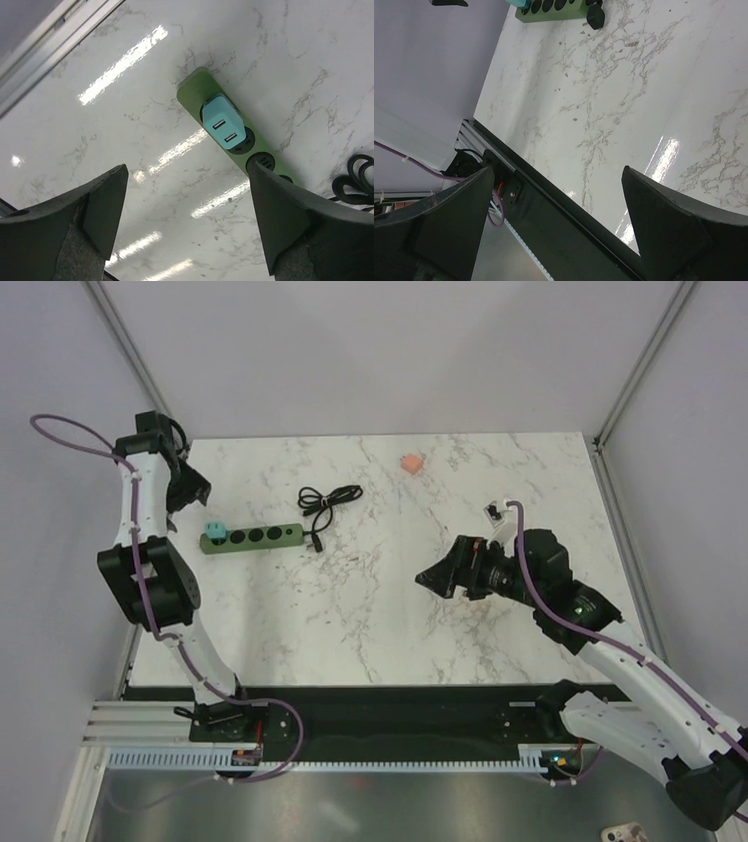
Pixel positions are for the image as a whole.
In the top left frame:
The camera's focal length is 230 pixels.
If I'm looking through this camera, how far away is the plug seen at 224,121 in cm?
I'd estimate 21.0 centimeters.
Which is closer to the camera if you compare pixel 278,180 and the green power strip seen at 196,87?
Closer: pixel 278,180
If I'm looking through this camera, how far away is pixel 136,196 in cm?
Roughly 34.9 centimeters.
Does the gap between the lens and pixel 270,69 exceed 10 centimeters? Yes or no?
yes
Note to self: check how much farther pixel 153,232 is from the camera than pixel 274,64. In cm, please.
The gap is 11.9 centimeters.
